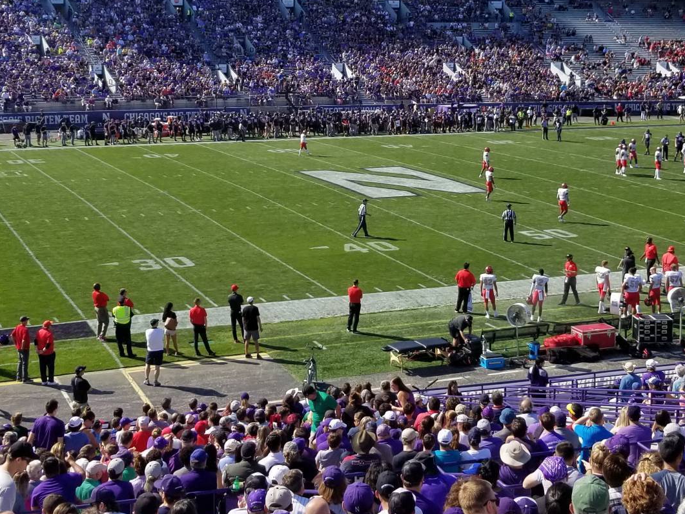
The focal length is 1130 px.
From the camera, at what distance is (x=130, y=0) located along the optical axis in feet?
204

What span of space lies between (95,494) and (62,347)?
1403 cm

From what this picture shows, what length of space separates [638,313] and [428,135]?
2889 centimetres

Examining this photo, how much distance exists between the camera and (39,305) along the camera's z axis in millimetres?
23102

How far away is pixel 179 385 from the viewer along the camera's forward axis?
18902 mm

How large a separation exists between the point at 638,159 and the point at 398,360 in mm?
24282

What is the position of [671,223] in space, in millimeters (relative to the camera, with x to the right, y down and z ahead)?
(8609, -896, 29500)

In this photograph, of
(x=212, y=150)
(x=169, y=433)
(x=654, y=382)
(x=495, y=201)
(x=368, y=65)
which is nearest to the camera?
(x=169, y=433)

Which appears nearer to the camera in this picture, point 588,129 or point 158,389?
point 158,389

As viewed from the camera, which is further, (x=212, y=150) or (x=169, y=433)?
(x=212, y=150)

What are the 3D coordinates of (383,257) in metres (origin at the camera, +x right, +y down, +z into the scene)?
(0.97, -0.01, 26.46)

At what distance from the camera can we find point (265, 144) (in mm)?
46331

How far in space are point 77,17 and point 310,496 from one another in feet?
180

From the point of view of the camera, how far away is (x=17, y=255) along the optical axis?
26.8 meters

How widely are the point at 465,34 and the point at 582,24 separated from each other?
8.59 m

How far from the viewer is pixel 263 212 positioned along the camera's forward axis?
1239 inches

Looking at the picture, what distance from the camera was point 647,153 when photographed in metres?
42.4

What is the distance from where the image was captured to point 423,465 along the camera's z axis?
7.95 metres

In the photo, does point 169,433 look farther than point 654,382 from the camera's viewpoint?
No

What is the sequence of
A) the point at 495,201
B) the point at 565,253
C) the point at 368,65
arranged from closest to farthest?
the point at 565,253, the point at 495,201, the point at 368,65

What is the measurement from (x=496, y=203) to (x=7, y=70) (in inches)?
1183

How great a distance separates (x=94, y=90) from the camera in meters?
53.5

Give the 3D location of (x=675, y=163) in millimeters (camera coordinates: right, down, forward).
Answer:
(11870, -3348, 39924)
